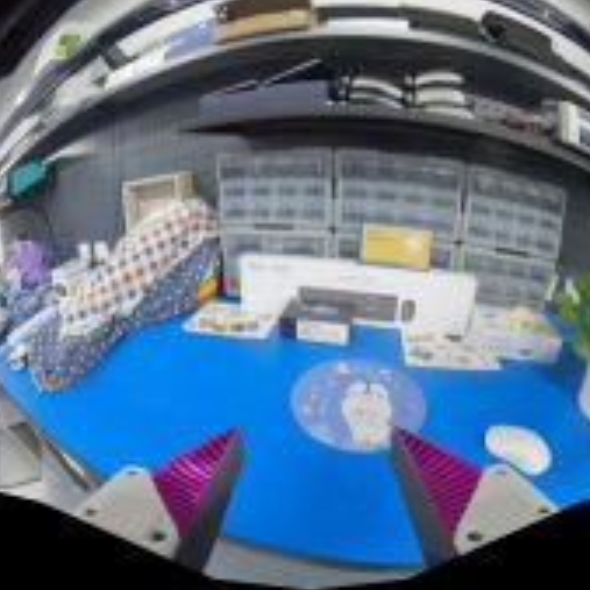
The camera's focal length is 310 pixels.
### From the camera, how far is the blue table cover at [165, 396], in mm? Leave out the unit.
461

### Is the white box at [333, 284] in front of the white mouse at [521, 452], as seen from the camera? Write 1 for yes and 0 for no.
0

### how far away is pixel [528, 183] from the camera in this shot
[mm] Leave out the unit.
491

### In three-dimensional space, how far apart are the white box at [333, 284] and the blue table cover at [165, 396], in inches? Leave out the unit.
15.9

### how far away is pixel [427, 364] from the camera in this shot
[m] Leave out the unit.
0.524

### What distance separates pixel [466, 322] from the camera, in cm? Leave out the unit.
59.7

